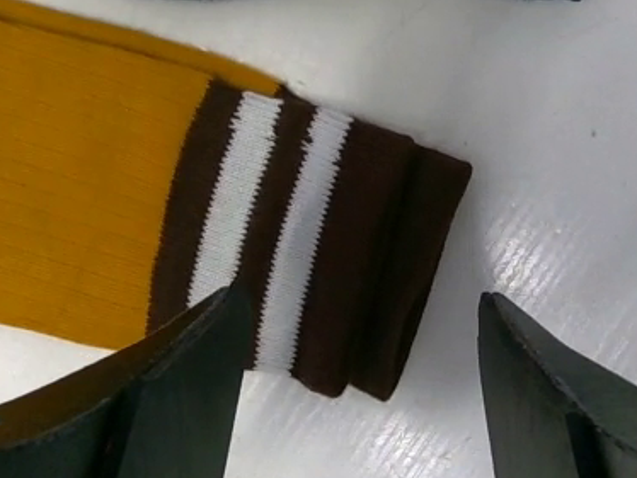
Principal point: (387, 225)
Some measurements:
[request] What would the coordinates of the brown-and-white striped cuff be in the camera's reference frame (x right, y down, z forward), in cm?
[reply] [-2.3, -0.6, 17.8]
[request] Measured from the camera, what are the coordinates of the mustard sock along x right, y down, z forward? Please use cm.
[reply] [-8.9, -1.3, 17.7]
